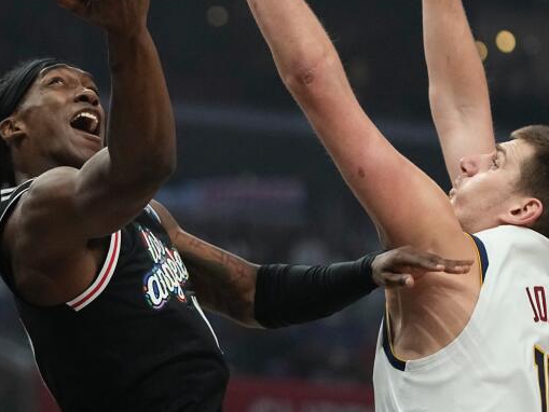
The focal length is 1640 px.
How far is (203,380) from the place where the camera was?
3990mm

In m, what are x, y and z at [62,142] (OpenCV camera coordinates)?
(-0.54, -0.16, 4.18)

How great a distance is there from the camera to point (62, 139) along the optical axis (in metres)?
4.18

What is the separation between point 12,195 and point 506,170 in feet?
4.02

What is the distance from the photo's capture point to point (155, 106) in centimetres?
339

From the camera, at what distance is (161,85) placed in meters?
3.42

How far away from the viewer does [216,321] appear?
19592 millimetres

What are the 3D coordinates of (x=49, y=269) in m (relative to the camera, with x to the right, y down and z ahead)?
(-0.53, 0.15, 3.84)

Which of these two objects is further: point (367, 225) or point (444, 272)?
point (367, 225)

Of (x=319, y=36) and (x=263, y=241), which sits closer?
(x=319, y=36)

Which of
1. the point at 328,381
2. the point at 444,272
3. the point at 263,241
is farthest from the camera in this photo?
the point at 263,241

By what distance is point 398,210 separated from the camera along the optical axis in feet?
12.4

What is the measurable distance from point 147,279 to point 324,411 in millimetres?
14614

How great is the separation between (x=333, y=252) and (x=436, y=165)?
13.3 ft

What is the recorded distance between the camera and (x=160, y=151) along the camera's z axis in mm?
3432

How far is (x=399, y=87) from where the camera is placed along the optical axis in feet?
92.9

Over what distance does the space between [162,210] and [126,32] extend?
1442 mm

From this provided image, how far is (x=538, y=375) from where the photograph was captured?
3888 millimetres

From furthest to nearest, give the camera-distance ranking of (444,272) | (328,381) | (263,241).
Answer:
(263,241) → (328,381) → (444,272)

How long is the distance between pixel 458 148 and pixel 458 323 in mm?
739

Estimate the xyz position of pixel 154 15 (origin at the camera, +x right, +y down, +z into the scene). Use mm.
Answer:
(-1991, -3175, 27290)

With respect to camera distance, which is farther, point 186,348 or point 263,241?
point 263,241

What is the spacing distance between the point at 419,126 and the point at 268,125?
249 centimetres
